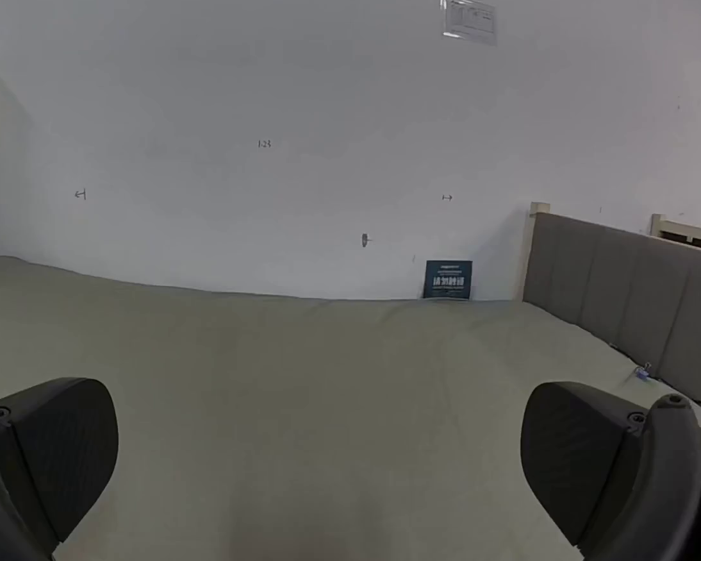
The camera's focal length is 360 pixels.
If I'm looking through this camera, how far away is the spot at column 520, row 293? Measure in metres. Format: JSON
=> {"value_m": 1.237}
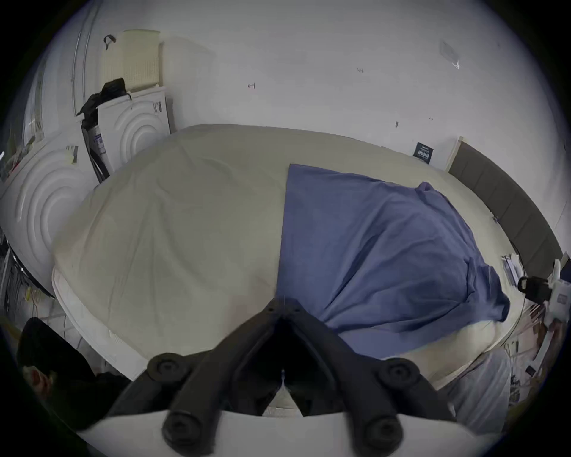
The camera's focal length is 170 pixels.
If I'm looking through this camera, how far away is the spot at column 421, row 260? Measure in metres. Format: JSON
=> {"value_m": 0.264}
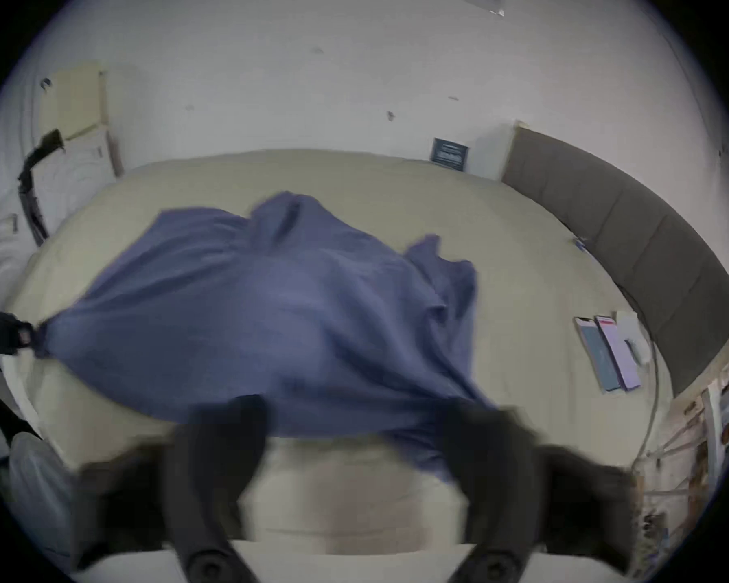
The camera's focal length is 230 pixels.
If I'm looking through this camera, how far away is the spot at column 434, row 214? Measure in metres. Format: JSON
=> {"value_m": 0.446}
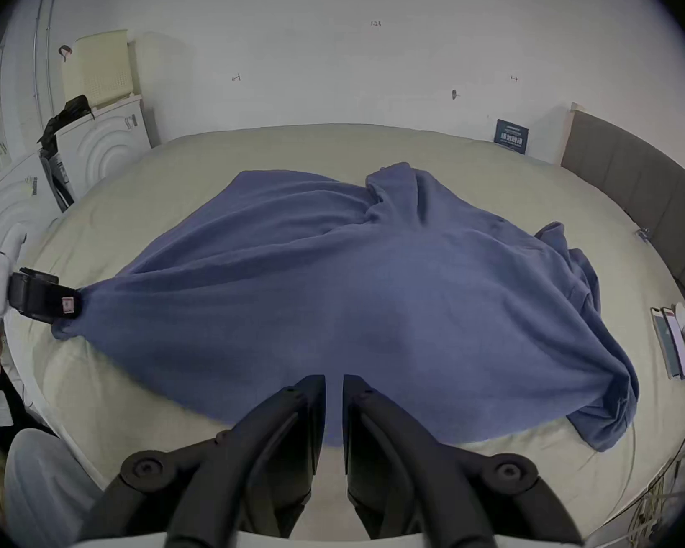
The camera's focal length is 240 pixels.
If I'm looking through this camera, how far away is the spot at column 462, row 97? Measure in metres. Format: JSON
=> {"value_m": 0.737}
